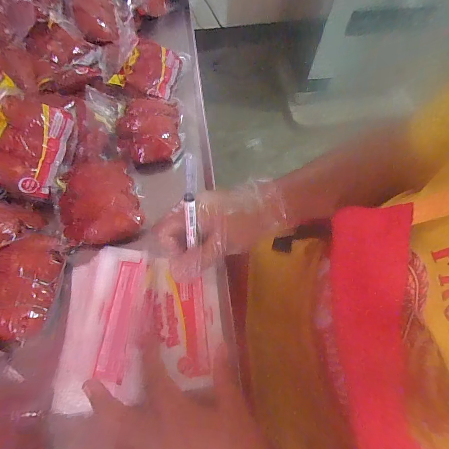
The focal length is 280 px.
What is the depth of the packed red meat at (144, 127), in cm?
44.5
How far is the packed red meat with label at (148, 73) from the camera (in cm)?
49.1
